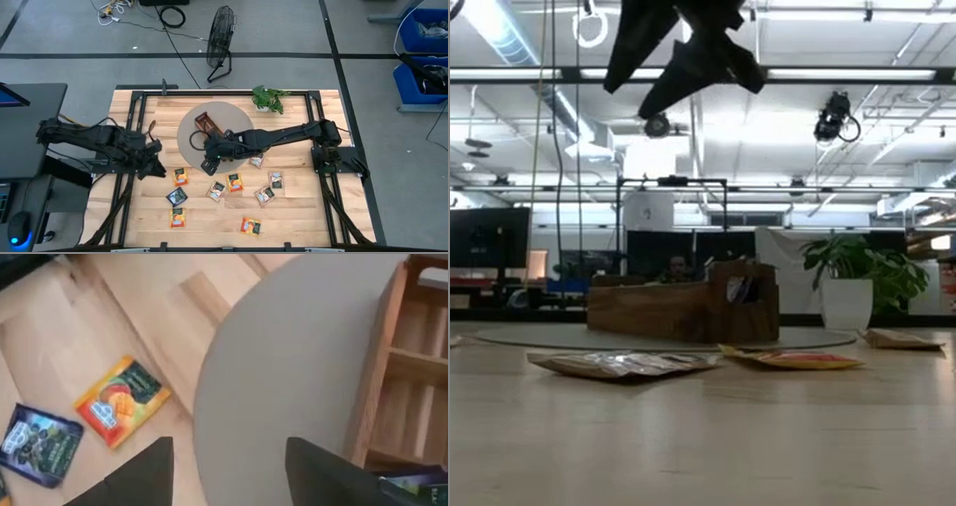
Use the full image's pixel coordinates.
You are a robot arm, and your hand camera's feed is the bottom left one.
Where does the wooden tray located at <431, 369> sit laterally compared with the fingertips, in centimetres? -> 16.6 to the right
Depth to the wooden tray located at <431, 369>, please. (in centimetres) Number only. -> 25.8
